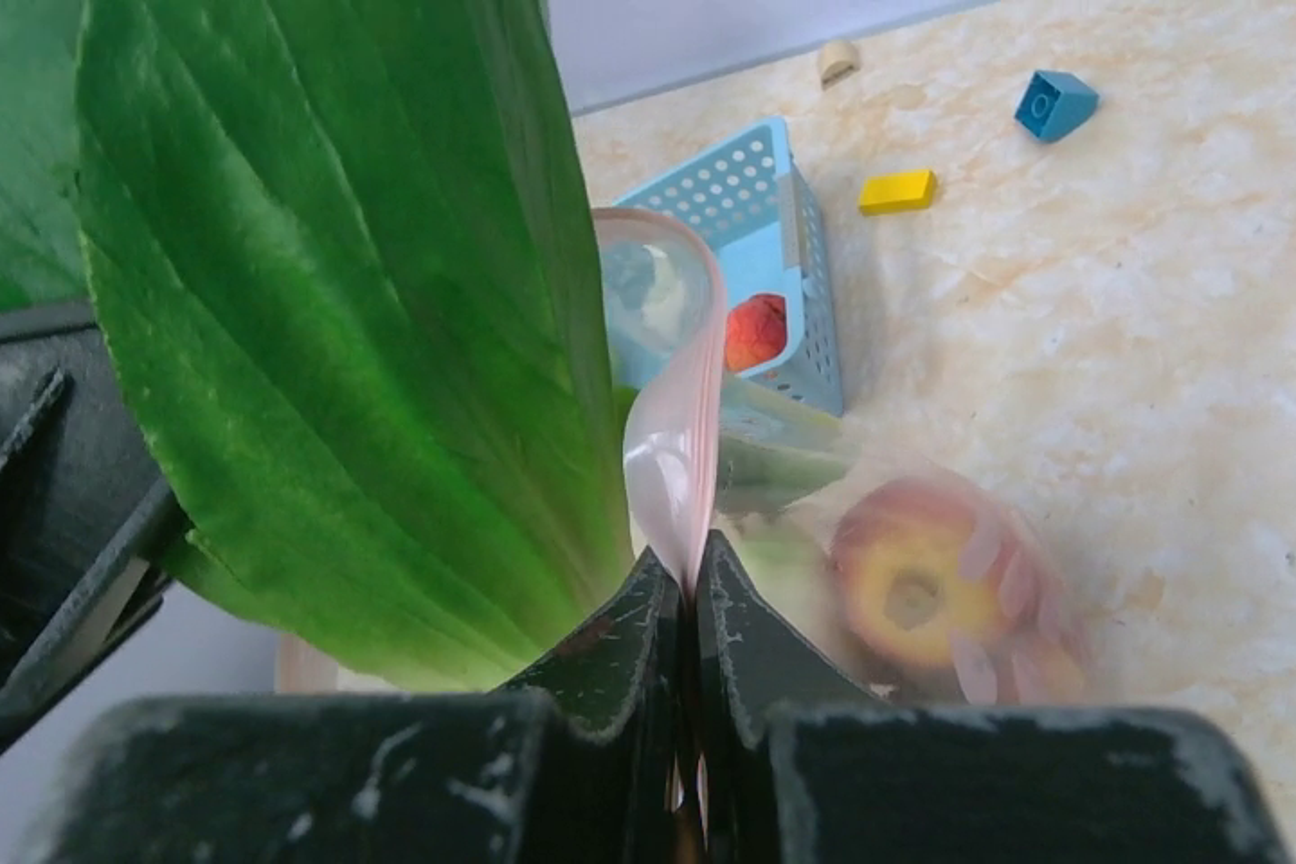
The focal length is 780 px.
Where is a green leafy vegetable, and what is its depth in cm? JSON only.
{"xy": [339, 242], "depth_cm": 10.3}
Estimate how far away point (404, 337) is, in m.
0.110
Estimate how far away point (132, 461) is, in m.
0.125
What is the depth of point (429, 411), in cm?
11.4
